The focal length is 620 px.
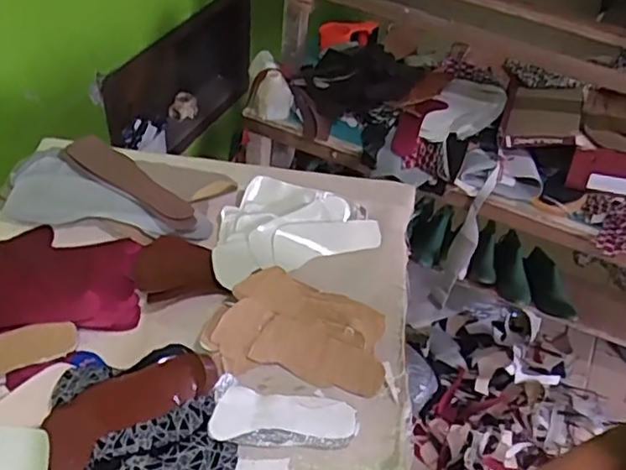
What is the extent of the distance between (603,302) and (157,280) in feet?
4.139

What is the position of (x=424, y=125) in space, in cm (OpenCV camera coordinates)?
(21.6, -21.3, 121.3)

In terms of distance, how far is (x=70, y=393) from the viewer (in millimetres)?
697

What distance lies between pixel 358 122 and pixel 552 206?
1.385 feet

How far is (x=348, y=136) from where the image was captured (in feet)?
4.211

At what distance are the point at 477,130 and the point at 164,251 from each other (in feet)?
2.279

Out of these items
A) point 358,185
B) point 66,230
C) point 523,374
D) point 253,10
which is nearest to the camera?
point 66,230

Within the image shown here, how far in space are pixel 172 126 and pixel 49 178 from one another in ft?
2.678

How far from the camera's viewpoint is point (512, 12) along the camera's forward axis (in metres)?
1.223

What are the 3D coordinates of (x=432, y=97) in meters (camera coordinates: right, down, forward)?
(0.249, -0.286, 1.301)

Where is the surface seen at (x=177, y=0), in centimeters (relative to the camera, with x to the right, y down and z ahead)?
(-31.0, -53.6, 142.8)

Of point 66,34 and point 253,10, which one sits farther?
point 253,10

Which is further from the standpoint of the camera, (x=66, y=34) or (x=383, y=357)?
(x=66, y=34)

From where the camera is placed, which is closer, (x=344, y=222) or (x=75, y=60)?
(x=344, y=222)

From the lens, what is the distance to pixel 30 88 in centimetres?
118.6

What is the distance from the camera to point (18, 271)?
81.2 cm

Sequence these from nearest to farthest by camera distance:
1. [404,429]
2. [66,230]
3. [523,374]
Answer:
1. [404,429]
2. [66,230]
3. [523,374]

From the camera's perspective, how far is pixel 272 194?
94.3cm

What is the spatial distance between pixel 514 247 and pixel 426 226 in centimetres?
22.8

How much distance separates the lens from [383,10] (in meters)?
1.196

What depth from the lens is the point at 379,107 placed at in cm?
126.8

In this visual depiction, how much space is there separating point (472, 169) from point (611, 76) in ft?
0.936

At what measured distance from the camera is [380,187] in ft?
3.305
